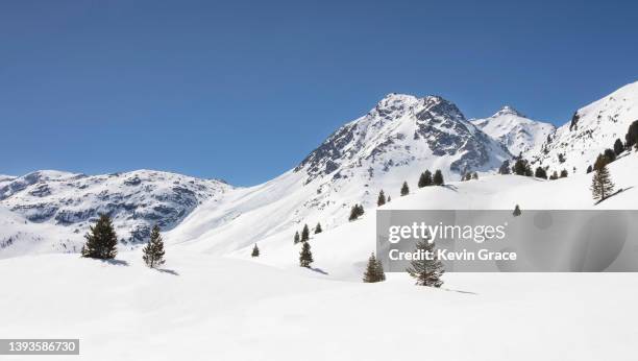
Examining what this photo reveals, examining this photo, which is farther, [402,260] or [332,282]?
[402,260]

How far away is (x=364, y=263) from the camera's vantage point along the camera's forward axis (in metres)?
76.7

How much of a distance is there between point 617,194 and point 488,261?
22311 millimetres

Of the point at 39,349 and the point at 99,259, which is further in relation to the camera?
the point at 99,259

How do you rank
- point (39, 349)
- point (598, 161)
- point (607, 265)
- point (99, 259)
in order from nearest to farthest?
1. point (39, 349)
2. point (99, 259)
3. point (607, 265)
4. point (598, 161)

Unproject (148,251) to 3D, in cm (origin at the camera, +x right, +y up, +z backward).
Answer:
(-1615, -677, -4031)

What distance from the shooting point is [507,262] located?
2648 inches

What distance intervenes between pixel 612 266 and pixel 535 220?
2740 cm

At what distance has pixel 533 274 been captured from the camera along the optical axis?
39.5 meters

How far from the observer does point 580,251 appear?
197 ft

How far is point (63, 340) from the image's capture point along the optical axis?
20.8 meters

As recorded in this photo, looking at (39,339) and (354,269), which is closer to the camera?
(39,339)

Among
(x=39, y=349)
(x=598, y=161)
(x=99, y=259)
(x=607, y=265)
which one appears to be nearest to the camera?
(x=39, y=349)

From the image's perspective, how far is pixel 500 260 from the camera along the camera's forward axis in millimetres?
68750

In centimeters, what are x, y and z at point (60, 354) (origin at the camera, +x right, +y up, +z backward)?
(-1114, -749, -1836)

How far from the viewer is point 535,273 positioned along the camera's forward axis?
133ft

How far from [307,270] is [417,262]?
39.5 metres

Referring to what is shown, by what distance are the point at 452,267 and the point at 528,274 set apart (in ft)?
96.1

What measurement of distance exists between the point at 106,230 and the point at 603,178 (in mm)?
72134

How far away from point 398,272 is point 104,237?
4338 centimetres

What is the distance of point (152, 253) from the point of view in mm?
40250

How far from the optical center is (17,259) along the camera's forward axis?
123 feet

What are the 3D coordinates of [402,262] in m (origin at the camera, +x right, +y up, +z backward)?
(14.73, -14.37, -74.69)
